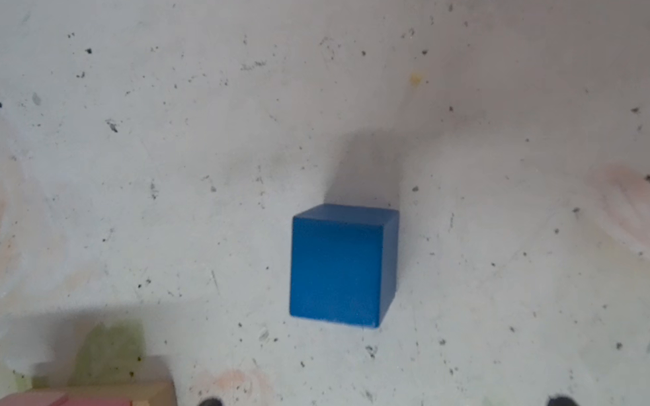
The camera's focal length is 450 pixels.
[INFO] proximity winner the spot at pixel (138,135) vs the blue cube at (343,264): the blue cube at (343,264)
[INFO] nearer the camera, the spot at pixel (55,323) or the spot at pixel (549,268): the spot at pixel (549,268)
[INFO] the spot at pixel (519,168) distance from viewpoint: 14.3cm
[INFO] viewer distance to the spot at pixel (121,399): 19.2cm
